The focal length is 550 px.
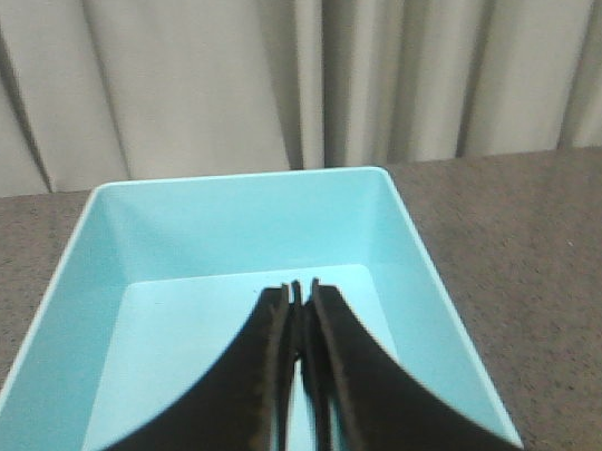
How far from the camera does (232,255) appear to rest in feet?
1.60

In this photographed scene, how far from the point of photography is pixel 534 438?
364mm

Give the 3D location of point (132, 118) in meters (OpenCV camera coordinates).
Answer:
(-0.188, -0.119, 0.604)

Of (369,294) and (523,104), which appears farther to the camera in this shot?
(523,104)

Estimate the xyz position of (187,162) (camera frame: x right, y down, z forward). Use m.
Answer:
(-0.133, -0.075, 0.637)

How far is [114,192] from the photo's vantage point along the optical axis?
440 millimetres

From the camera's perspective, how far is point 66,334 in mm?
337

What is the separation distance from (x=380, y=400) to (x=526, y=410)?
13.88 inches

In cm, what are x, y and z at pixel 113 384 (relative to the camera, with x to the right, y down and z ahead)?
(-13.5, 11.4, 40.1)

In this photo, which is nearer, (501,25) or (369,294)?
(369,294)

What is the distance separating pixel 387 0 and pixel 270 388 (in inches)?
23.20

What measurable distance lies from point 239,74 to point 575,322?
0.40 m

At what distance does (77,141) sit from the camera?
0.59 metres

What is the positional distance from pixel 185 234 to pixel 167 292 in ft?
0.18

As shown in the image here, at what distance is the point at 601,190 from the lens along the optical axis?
611mm

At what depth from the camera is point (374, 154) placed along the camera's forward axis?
69.5 centimetres

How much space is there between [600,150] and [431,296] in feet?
1.56

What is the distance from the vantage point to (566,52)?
24.55 inches

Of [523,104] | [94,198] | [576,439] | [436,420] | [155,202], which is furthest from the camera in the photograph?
[523,104]

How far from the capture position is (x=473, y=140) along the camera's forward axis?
2.344ft

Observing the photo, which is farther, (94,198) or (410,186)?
(410,186)

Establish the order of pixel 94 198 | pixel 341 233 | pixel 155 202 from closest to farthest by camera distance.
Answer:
pixel 94 198 < pixel 155 202 < pixel 341 233

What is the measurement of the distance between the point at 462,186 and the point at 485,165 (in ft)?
0.20
